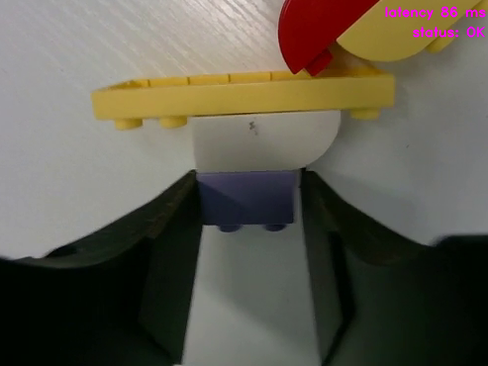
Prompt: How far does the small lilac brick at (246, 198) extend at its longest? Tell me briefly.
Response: Looks like 32 millimetres.

